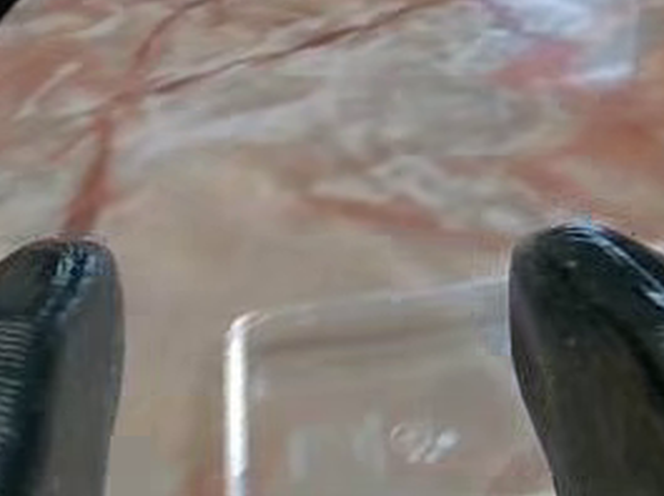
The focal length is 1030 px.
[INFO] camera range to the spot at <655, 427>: 0.072 m
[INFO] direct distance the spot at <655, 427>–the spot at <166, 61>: 0.522 m
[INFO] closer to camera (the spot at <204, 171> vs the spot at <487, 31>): the spot at <204, 171>
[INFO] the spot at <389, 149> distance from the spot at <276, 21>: 0.198 m
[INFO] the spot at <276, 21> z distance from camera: 0.591 m
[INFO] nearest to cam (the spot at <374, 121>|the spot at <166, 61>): the spot at <374, 121>
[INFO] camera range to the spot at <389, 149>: 0.426 m
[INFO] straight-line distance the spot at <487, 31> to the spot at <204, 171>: 0.173 m
